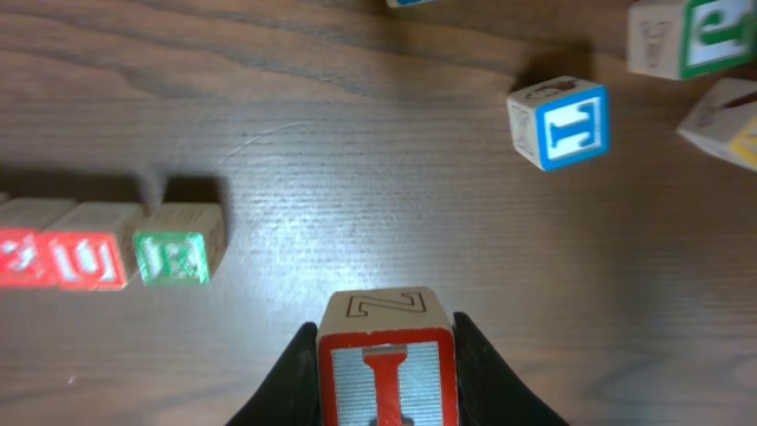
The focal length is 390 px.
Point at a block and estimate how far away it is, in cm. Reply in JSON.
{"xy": [385, 339], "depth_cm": 7.9}
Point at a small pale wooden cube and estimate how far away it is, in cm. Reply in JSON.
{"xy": [718, 124], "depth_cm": 17.7}
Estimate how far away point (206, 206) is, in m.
0.194
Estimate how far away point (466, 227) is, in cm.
21.4
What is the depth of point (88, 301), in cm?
21.6
